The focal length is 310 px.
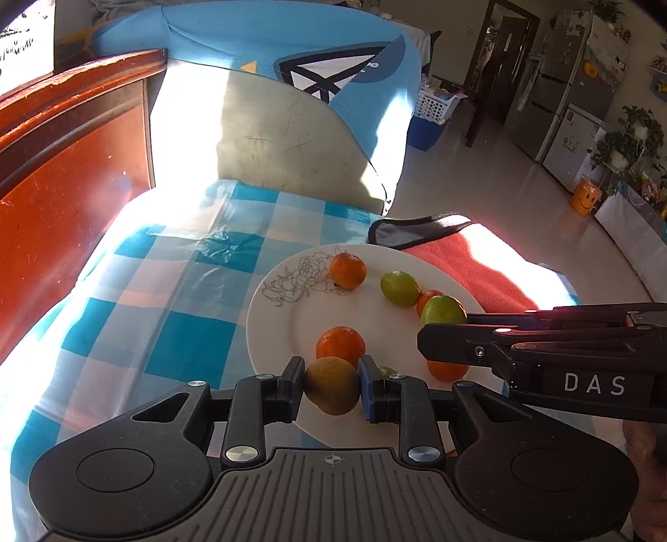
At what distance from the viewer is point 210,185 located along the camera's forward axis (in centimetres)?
34.8

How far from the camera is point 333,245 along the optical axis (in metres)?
0.292

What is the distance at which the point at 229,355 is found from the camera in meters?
0.204

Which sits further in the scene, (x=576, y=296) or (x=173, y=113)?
(x=576, y=296)

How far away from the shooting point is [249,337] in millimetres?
203

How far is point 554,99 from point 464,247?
3.032m

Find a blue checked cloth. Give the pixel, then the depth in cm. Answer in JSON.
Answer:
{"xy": [175, 300], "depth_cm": 22.6}

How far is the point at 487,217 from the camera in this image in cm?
122.2

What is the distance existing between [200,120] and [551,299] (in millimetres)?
464

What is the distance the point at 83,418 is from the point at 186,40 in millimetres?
368

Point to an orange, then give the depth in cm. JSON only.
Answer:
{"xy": [348, 270], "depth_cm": 25.3}

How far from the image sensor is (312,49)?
24.6cm

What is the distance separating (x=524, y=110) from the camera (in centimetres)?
245.1

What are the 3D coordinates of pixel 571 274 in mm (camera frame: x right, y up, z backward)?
(1086, 66, -1120)

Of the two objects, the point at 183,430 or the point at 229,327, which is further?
the point at 229,327

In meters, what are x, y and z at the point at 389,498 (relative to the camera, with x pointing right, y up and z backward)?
(0.010, -0.038, -0.046)

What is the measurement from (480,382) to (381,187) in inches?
10.10

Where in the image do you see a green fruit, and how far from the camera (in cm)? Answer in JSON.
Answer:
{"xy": [399, 288], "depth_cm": 25.0}

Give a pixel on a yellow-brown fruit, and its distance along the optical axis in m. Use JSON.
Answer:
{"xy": [332, 385], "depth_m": 0.134}

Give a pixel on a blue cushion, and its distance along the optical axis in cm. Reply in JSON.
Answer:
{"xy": [267, 37], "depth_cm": 23.6}

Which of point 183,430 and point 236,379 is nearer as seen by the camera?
point 183,430

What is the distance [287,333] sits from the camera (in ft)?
0.715

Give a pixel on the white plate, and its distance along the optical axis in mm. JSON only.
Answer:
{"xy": [300, 329], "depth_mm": 227}
